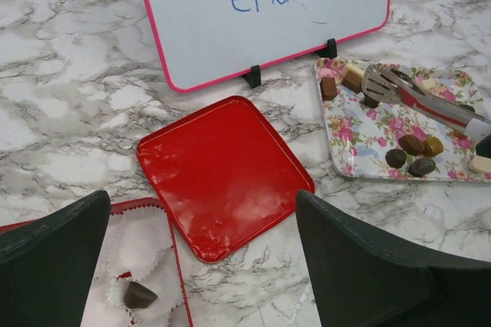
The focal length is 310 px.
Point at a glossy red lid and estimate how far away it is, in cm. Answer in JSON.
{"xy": [227, 175], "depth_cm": 41.2}
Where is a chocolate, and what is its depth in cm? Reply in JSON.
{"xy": [140, 297], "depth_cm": 32.6}
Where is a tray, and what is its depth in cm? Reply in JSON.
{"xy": [365, 130], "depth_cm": 47.8}
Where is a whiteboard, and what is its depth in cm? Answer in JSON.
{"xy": [232, 25], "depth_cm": 43.4}
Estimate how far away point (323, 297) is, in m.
0.113
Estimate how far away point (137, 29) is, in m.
0.506
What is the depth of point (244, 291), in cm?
35.8
